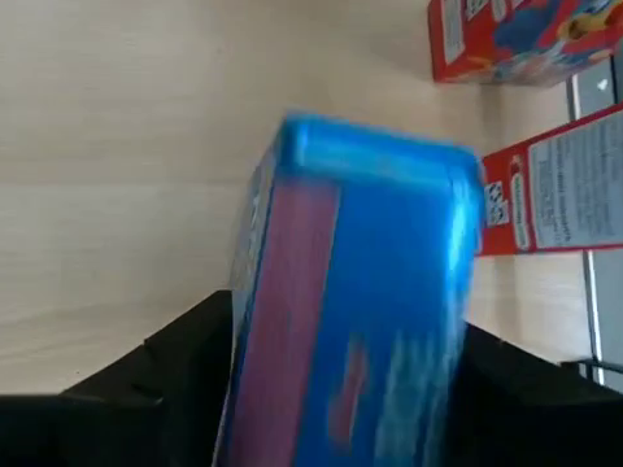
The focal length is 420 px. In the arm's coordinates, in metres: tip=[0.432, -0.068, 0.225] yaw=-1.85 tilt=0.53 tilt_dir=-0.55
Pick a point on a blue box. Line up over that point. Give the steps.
Blue box: pixel (357, 286)
Where the gripper would land: (316, 305)
Error right in the picture ~ -0.005 m (measured parallel to the ground, though from here the point appears right of the landing spot)
Error up in the picture ~ 0.004 m
Picture right, in the arm's axes = (cos(yaw), sin(yaw)) = (cos(-1.85), sin(-1.85)) = (-0.276, -0.961)
Picture up, in the arm's axes = (-sin(yaw), cos(yaw)) = (0.961, -0.276)
Move = error right * picture right + error up * picture up = -0.005 * (-0.276, -0.961) + 0.004 * (0.961, -0.276) = (0.005, 0.004) m
Target = tip + move = (0.432, -0.068) + (0.005, 0.004) = (0.437, -0.064) m
Length of the move = sqrt(0.005**2 + 0.004**2) = 0.006 m
Lined up already (within 0.02 m)? 0.006 < 0.02, so yes
